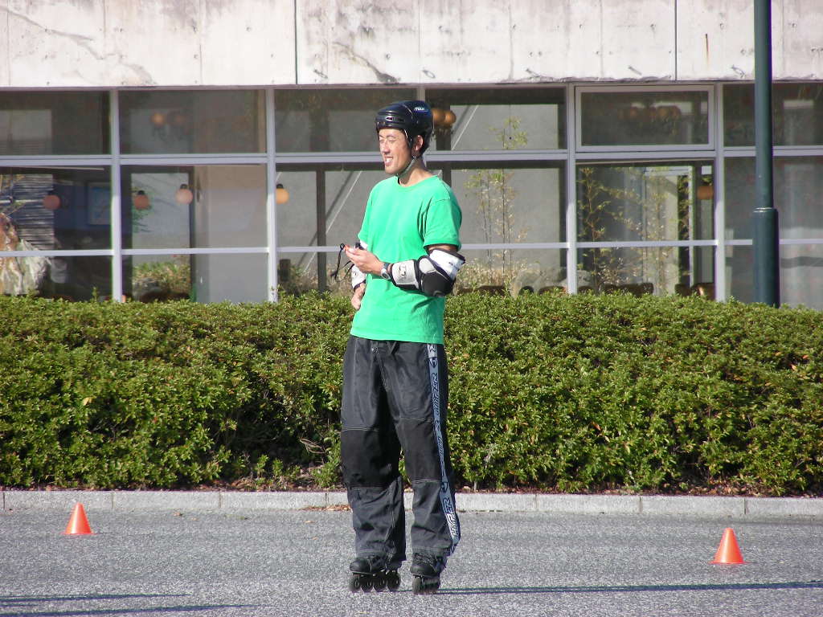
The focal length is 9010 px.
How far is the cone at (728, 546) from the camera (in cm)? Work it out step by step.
Edge pixels: (728, 527), (728, 565)
Physical size ≈ 15.3 cm
Size in pixels = 565 − 527 = 38 px
Distance from the camera = focal length × physical size ÷ size in pixels = 9010 × 15.3 ÷ 38 = 3627.7 cm
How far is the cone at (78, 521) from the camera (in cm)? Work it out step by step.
Edge pixels: (78, 502), (78, 535)
Physical size ≈ 15.0 cm
Size in pixels = 535 − 502 = 33 px
Distance from the camera = focal length × physical size ÷ size in pixels = 9010 × 15.0 ÷ 33 = 4095.5 cm
